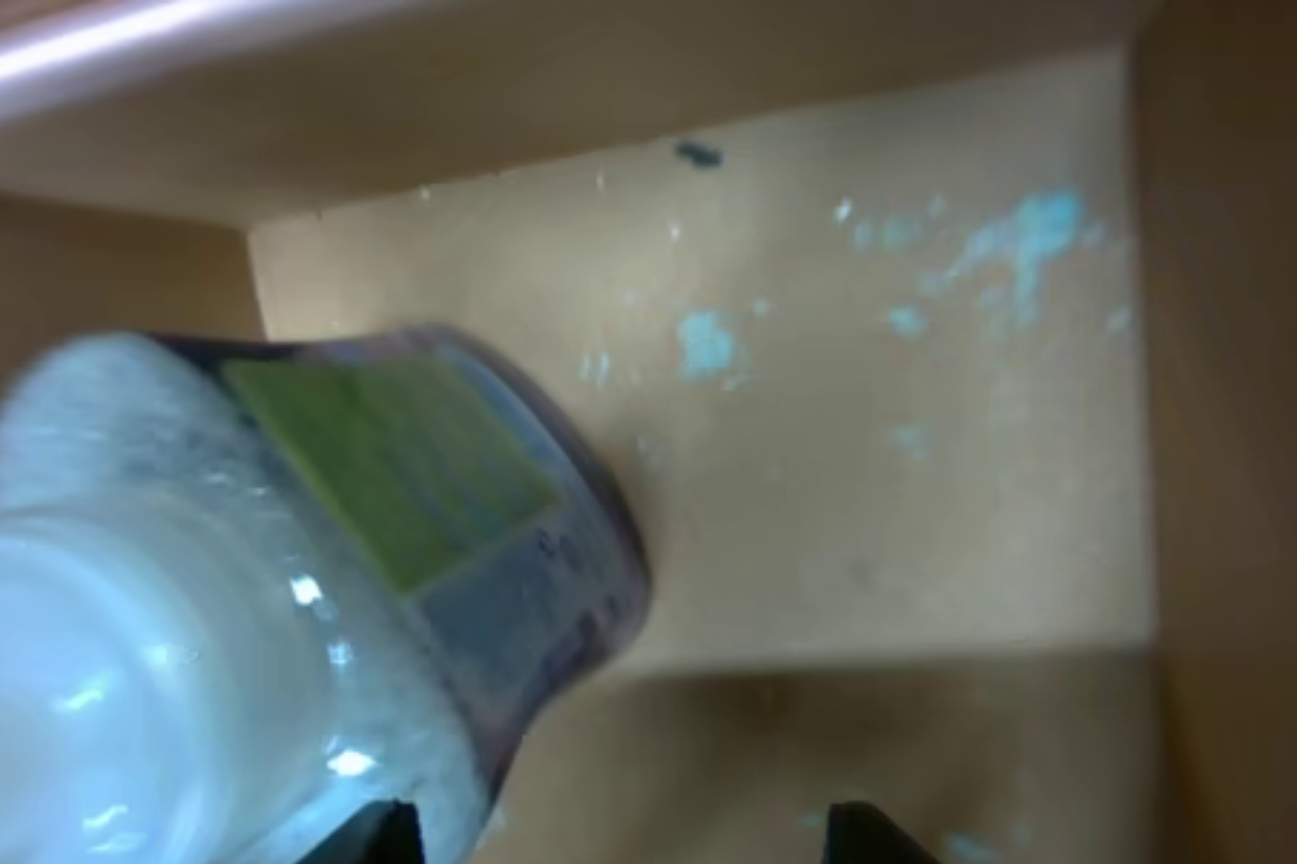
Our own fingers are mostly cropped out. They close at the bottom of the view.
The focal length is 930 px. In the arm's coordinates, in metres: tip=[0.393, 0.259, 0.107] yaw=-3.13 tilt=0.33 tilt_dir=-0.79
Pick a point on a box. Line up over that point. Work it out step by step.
Box: pixel (936, 271)
Where the gripper would land: (726, 580)
Error right in the picture ≈ 0.039 m
Error up in the picture ≈ 0.064 m
Picture right, in the arm's axes = (cos(yaw), sin(yaw)) = (cos(-3.13), sin(-3.13)) = (-1.000, -0.012)
Picture up, in the arm's axes = (-sin(yaw), cos(yaw)) = (0.012, -1.000)
Move = error right × picture right + error up × picture up = 0.039 × (-1.000, -0.012) + 0.064 × (0.012, -1.000) = (-0.038, -0.064) m
Target = tip + move = (0.393, 0.259) + (-0.038, -0.064) = (0.355, 0.195) m
Length of the move = √((-0.038)² + (-0.064)²) = 0.074 m
Lined up already (within 0.02 m)? 0.074 ≥ 0.02, so no
